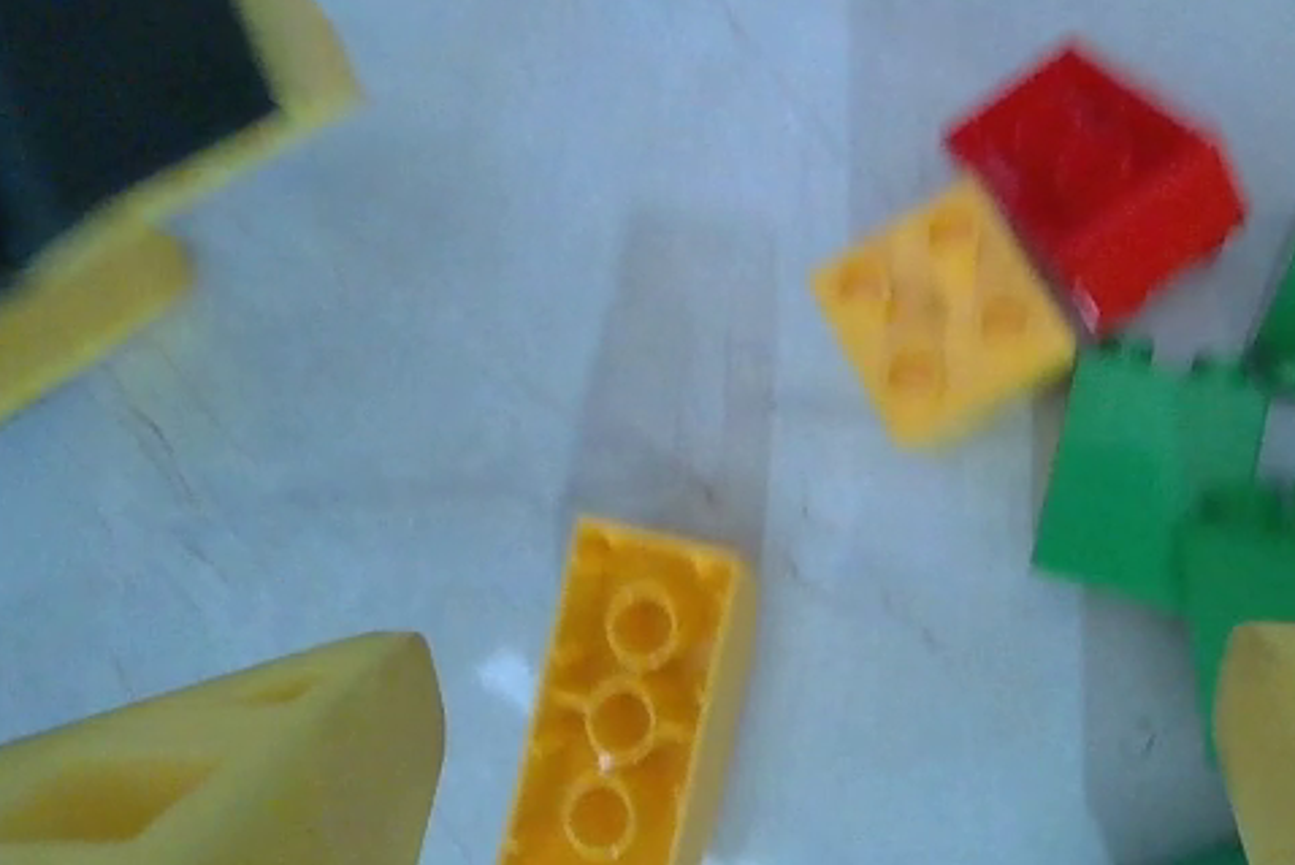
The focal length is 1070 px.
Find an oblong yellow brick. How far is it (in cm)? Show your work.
Pixel: (621, 755)
Opposite edges: (536, 707), (729, 750)
Apparent span = sqrt((729 - 536)**2 + (750 - 707)**2) = 198 px
Real span ~ 3.5 cm
Distance from the camera = focal length * real span / apparent span = 1070 * 3.5 / 198 = 18.9 cm
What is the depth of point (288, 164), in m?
0.25
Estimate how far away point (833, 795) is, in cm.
19.1
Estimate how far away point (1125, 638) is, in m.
0.18
